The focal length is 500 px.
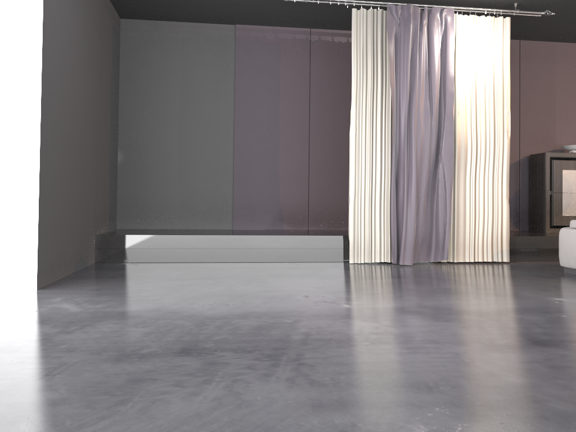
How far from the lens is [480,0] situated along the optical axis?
224 inches

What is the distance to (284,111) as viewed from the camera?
661 centimetres

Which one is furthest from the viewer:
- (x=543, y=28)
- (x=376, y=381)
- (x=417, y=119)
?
(x=543, y=28)

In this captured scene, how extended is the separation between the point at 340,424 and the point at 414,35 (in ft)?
15.8

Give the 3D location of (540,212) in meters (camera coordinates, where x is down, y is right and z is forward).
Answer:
(0.29, 3.41, 6.74)

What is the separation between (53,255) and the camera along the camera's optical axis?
4029 mm

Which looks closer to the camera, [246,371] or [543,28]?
[246,371]

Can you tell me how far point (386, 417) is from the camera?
157 cm

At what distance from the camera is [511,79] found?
23.0ft

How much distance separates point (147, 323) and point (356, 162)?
3.38 metres

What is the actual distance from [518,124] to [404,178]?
2.68 metres

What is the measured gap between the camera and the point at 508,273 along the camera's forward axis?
4.87 meters

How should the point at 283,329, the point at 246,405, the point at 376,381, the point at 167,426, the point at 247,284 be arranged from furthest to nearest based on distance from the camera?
the point at 247,284
the point at 283,329
the point at 376,381
the point at 246,405
the point at 167,426

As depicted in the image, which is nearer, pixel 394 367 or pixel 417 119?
pixel 394 367

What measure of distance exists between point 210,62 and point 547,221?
16.2 ft

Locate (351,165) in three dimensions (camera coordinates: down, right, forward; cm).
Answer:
(-29, 70, 554)

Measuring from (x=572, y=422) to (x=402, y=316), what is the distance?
144cm

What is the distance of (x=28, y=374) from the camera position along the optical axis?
1.91m

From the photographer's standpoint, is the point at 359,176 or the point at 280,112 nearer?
the point at 359,176

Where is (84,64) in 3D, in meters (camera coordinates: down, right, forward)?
(-1.23, -1.97, 4.83)

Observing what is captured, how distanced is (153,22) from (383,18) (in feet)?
9.65

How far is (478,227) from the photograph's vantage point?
5701mm

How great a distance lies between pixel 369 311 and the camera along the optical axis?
3105mm
